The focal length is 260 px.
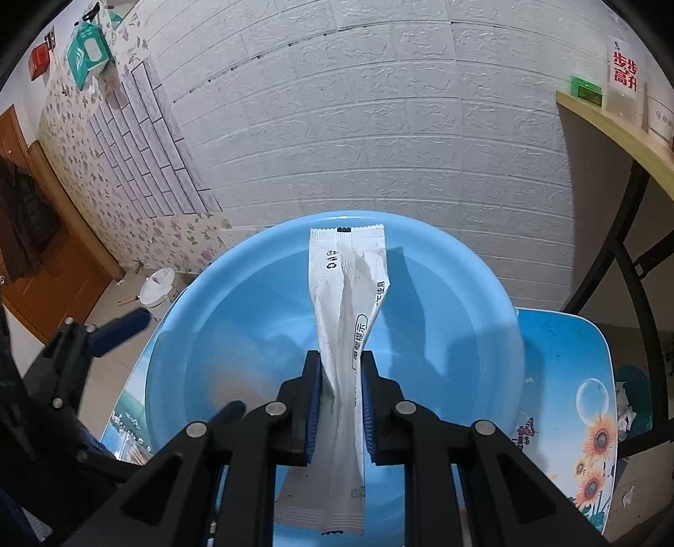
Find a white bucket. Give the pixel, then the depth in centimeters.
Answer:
(157, 287), 97.9 centimeters

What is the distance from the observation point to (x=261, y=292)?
246mm

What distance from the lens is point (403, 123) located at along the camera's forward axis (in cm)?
43.6

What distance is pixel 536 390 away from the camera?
166 mm

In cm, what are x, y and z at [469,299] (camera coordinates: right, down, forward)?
(9.1, 1.7, 16.3)

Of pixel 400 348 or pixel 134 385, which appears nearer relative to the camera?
pixel 400 348

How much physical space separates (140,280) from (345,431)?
6.456 ft

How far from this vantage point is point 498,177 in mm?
438

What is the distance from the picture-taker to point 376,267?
162mm

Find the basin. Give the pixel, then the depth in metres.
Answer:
(188, 338), 0.189 metres

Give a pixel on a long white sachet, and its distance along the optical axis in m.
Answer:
(348, 291), 0.143 m

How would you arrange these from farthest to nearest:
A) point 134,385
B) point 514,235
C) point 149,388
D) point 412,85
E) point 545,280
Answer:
point 545,280
point 514,235
point 412,85
point 134,385
point 149,388

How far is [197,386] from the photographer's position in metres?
0.175

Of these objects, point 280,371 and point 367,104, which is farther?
point 367,104

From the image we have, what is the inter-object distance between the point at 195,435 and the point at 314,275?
11.3 centimetres

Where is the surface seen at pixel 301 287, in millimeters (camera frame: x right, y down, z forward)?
(-35, 13, 258)

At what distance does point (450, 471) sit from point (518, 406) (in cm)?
7.4

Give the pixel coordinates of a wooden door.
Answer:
[47,270]

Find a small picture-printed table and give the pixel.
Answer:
[564, 364]

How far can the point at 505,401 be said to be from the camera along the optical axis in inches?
3.77

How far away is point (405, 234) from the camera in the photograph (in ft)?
0.687

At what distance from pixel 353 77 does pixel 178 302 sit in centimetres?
47.0
